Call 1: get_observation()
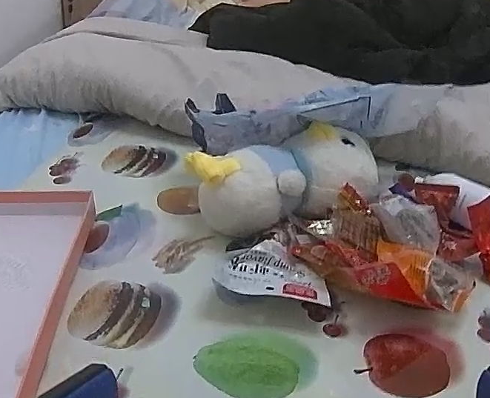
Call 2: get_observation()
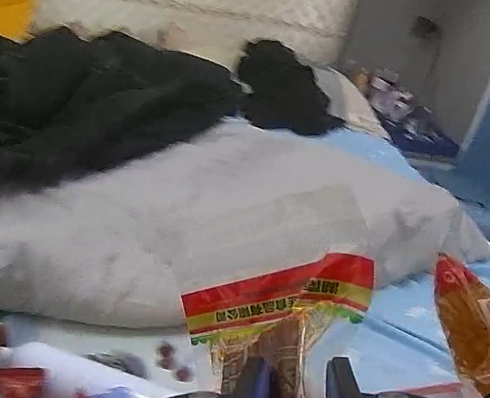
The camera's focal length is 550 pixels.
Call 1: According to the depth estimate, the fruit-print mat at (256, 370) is 46.9 centimeters from the camera.
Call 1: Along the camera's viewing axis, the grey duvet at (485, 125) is 79.2 centimeters out.
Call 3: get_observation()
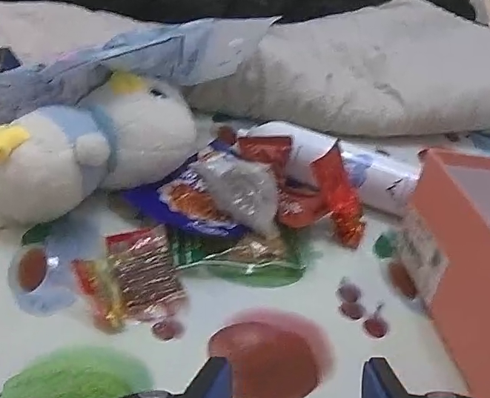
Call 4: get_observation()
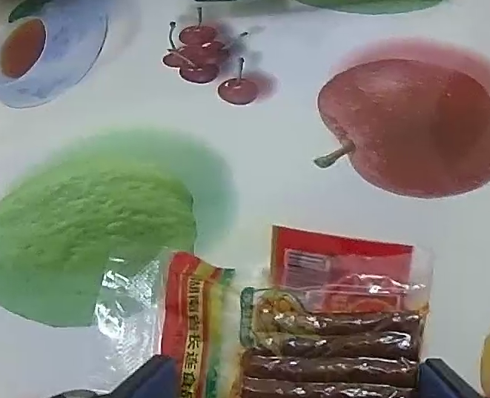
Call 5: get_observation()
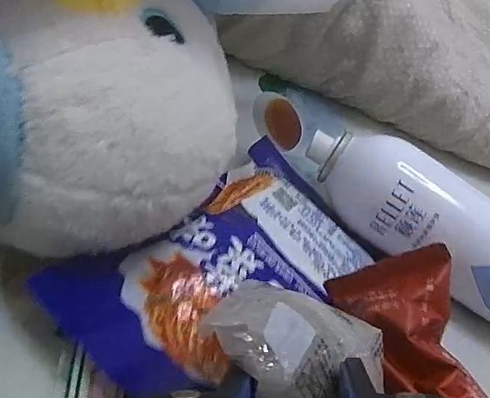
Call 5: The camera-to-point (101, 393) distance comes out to 18.5 centimeters.
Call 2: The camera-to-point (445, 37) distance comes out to 210.7 centimeters.
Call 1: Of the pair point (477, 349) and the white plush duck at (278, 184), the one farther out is the white plush duck at (278, 184).
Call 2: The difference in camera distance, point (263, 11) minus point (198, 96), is 96.5 centimeters.
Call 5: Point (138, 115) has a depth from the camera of 18.1 centimeters.
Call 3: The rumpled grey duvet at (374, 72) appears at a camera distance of 78.4 centimeters.
